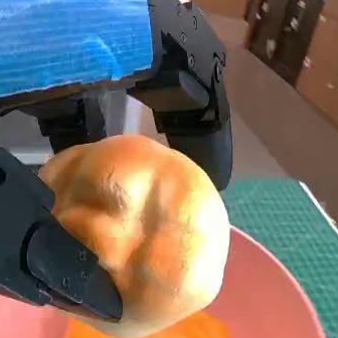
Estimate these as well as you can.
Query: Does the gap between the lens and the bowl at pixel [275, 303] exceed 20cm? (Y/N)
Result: Y
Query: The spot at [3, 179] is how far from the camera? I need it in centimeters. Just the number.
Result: 8.2
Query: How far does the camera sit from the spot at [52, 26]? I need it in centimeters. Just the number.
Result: 6.5
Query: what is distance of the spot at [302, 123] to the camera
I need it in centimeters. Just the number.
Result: 239.9
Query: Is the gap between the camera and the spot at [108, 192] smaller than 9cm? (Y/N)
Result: N
